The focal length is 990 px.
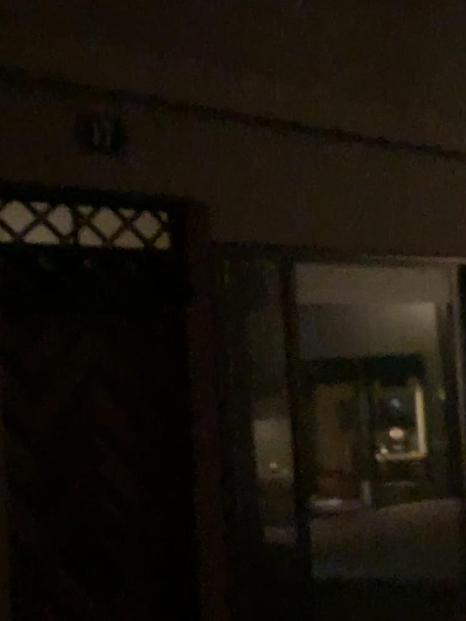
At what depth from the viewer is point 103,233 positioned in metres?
4.24

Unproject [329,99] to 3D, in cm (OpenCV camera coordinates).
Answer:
(46, -100, 476)

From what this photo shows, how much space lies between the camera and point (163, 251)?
4382 millimetres

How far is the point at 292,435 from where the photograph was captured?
449 centimetres

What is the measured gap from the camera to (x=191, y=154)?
13.9 ft

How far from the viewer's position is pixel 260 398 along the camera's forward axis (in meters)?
4.38

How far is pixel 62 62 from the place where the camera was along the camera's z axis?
3729 millimetres

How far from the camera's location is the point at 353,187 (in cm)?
484

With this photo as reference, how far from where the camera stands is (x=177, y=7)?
165 inches

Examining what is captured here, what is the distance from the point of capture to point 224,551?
4.20 metres
